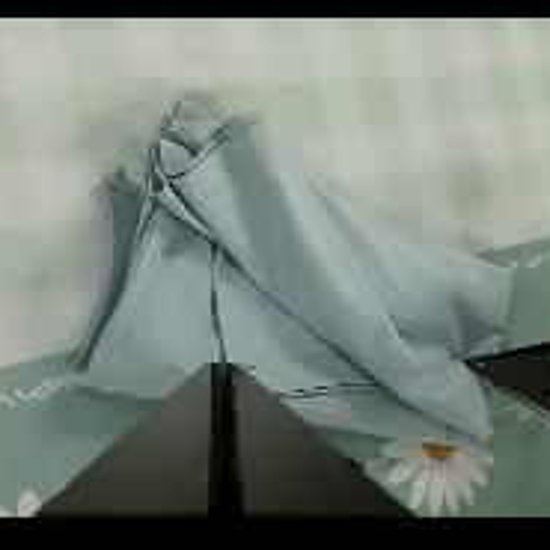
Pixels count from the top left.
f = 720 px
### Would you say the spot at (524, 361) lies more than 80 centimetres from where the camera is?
No

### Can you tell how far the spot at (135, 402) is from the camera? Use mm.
Roughly 427 millimetres from the viewpoint.

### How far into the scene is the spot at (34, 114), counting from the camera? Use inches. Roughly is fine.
About 17 inches.

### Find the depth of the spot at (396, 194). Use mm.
567 millimetres, roughly.

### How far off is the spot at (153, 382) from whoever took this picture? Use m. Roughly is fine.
Its depth is about 0.43 metres.

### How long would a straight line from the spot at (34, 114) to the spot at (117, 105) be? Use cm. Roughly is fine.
The distance is about 5 centimetres.

